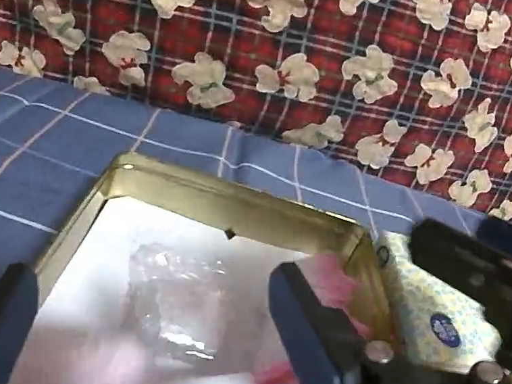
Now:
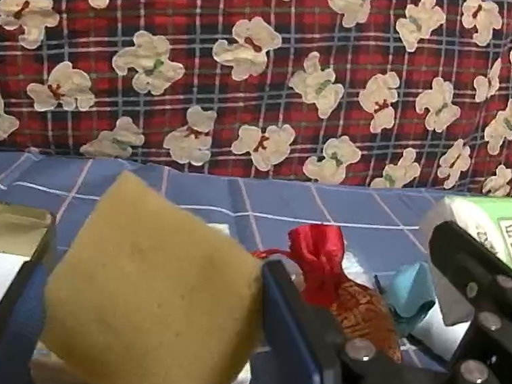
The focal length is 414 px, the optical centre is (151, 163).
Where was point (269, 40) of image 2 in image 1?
[463, 81]
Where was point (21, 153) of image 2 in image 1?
[225, 125]
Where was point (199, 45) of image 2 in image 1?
[413, 70]
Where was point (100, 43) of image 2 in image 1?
[337, 45]
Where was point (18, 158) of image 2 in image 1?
[226, 131]
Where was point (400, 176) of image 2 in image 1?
[510, 210]
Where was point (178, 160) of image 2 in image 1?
[361, 161]
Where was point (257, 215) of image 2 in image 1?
hidden
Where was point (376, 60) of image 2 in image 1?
out of view
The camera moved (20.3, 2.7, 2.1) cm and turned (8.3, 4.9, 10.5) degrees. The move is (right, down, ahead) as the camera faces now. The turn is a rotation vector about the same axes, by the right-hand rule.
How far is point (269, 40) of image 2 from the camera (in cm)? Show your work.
Match in image 1: (463, 81)
Lens distortion: too large to triangulate
Depth: about 42.5 cm
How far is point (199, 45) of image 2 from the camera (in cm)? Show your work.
Match in image 1: (413, 70)
Lens distortion: too large to triangulate
Depth: about 42.8 cm
